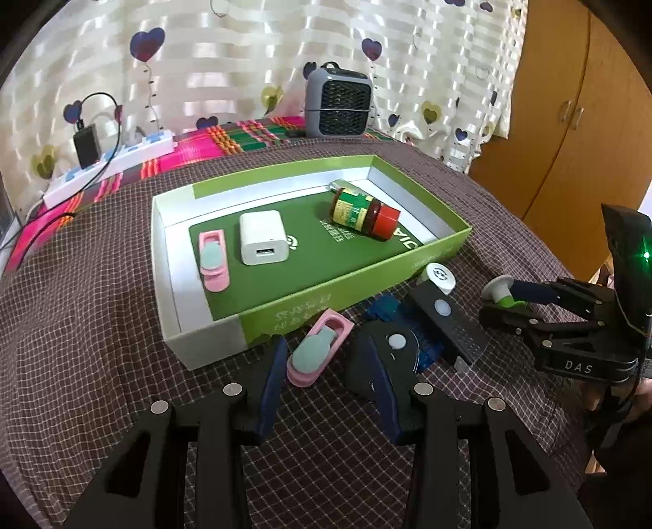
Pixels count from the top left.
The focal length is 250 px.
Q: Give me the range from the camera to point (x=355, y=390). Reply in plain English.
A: The estimated depth of point (x=355, y=390) from the camera is 124 millimetres.
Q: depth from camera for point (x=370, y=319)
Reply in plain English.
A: From the viewpoint of this photo, point (x=370, y=319) is 153 millimetres away.
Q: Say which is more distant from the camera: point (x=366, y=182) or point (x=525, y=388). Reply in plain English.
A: Between point (x=366, y=182) and point (x=525, y=388), the object deeper in the scene is point (x=366, y=182).
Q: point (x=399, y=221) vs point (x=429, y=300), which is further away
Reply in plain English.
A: In this photo, of point (x=399, y=221) and point (x=429, y=300), the more distant one is point (x=399, y=221).
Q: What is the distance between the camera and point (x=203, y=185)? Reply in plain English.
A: The distance between the camera and point (x=203, y=185) comes out to 191 millimetres.
